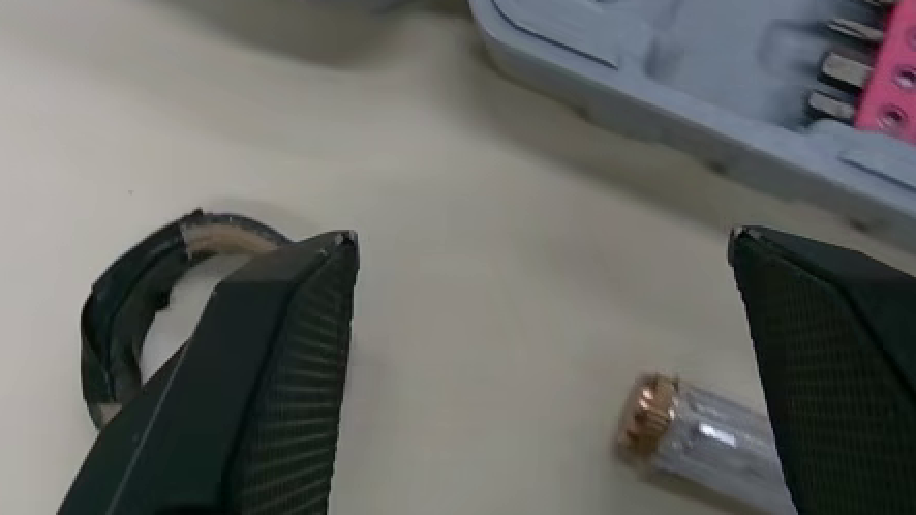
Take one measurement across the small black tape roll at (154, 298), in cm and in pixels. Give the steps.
Actual size ~ 3.6 cm
Edges: (81, 371), (238, 215)
Size in pixels = sqrt((238 - 81)**2 + (371 - 215)**2) = 221 px
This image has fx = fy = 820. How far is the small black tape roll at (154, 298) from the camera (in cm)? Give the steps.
Distance from the camera = focal length * actual size / size in pixels = 820 * 3.6 / 221 = 13.4 cm
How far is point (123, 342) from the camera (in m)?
0.13
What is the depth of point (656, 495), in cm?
12.8
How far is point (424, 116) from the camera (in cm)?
15.5
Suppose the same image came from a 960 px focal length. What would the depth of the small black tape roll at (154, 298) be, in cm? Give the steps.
Distance from the camera = focal length * actual size / size in pixels = 960 * 3.6 / 221 = 15.6 cm
